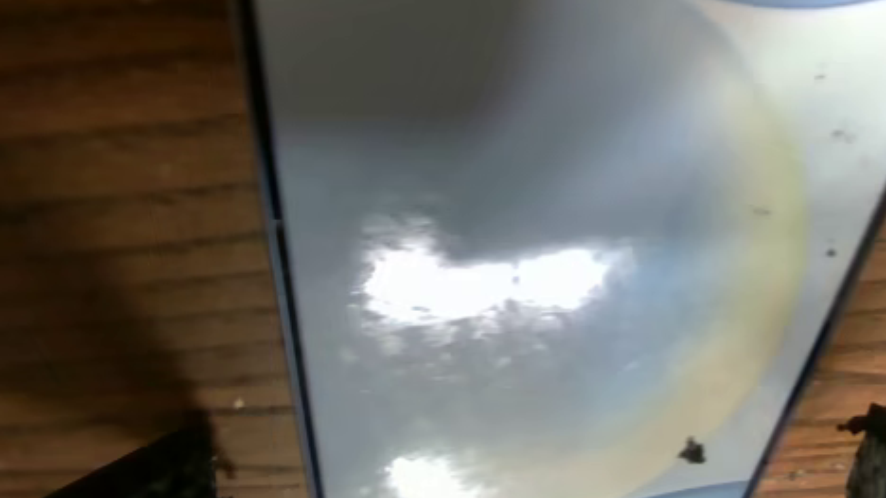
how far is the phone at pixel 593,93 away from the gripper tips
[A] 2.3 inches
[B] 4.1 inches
A
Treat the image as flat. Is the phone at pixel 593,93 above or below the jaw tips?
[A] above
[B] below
A
